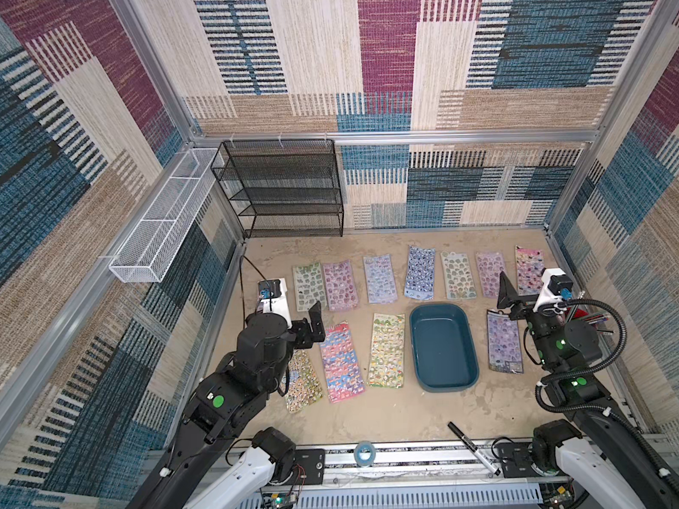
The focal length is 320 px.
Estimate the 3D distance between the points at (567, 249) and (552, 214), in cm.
14.4
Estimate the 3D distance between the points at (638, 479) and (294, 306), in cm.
86.5
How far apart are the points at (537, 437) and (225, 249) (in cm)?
110.1
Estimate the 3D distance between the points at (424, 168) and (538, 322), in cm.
63.6
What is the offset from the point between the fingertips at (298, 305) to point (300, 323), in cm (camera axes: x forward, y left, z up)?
-10.5, -3.2, -1.8
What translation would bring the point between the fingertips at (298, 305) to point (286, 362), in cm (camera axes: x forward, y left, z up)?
-14.6, -1.9, -7.5
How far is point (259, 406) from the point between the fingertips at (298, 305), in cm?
24.4
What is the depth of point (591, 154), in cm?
99.6
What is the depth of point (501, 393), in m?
0.858
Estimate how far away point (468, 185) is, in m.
1.134
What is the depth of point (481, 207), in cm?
121.2
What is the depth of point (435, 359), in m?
0.906
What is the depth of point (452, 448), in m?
0.787
